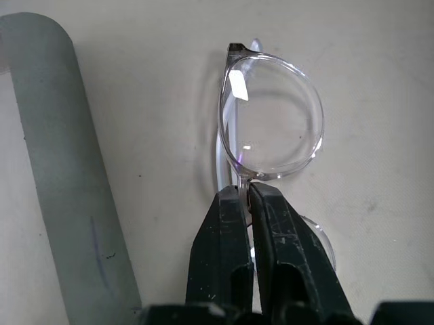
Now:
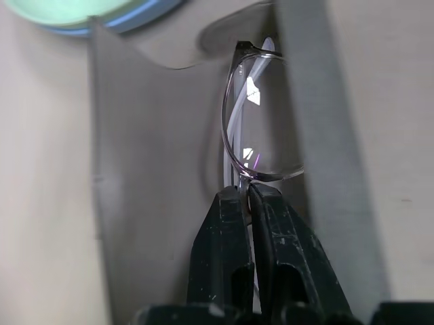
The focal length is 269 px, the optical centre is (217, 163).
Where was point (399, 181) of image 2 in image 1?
[152, 154]
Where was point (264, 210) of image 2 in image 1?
on the gripper
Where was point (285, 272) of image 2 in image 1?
on the gripper
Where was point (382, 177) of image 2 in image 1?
[140, 153]
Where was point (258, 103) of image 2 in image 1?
moved
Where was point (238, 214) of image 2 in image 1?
on the gripper
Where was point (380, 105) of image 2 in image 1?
[136, 95]
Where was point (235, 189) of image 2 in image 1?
on the gripper
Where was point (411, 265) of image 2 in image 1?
[165, 219]
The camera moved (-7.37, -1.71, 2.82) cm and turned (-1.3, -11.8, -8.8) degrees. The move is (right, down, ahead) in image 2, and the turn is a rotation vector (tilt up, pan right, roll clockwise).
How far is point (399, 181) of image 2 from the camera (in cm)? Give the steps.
Match in image 1: (152, 154)
Lens distortion: small
With the camera's turn undone = (152, 154) rotated by (1.3, 11.8, 8.8) degrees = (211, 143)
Disparity in x = 211 − 399 = -188 px
Pixels from centre = 211 − 217 = -6 px
Depth = (focal length × move right − pixels from centre × move ahead) / disparity = (269 × (-7.37) − (-6) × 2.82) / (-188) = (-1982.53 − (-16.92)) / (-188) = -1965.61 / (-188) = 10.5 cm
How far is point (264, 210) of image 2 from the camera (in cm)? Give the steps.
Match in image 1: it moves with the camera, so can't triangulate
Estimated depth ≈ 7.6 cm
